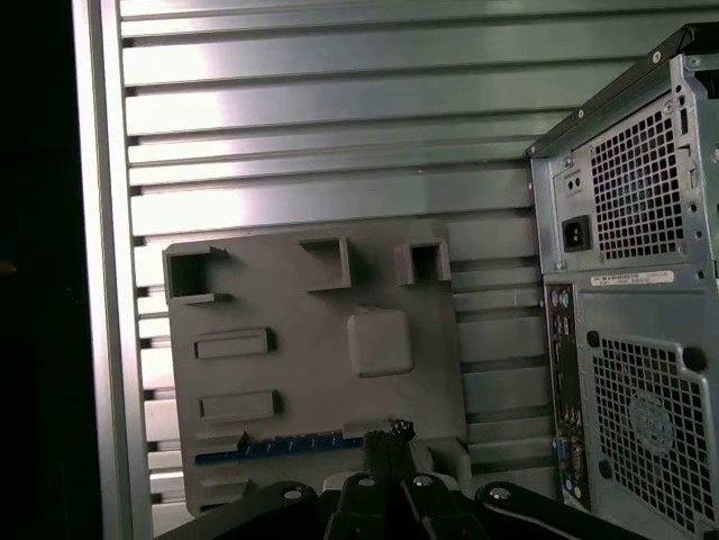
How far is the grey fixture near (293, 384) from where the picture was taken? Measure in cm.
33.8

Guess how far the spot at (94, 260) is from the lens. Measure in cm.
34.4

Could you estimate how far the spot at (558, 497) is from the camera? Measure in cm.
34.7

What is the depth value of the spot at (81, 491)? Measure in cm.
108.5

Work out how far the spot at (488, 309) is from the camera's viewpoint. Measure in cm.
35.3

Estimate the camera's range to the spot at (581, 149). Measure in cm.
30.1

